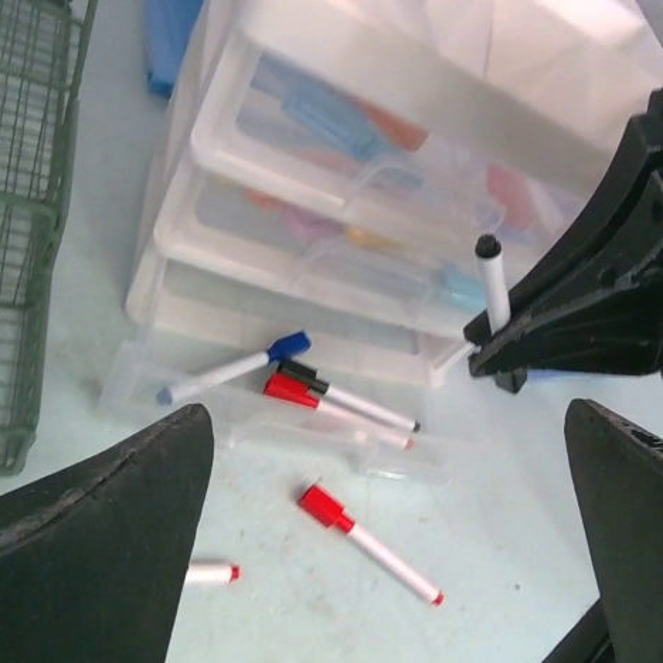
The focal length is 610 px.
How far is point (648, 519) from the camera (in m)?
0.101
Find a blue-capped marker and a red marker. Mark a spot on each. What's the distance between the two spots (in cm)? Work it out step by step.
Blue-capped marker: at (288, 346), depth ≈ 38.9 cm
Red marker: at (322, 506), depth ≈ 35.3 cm
Gap across the image ≈ 9.6 cm
Depth gap = 38.9 − 35.3 = 3.6 cm
Straight-line distance = √(gap across the image² + depth gap²) = √(9.6² + 3.6²) = 10.3 cm
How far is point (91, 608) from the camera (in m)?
0.090
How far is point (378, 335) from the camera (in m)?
0.469
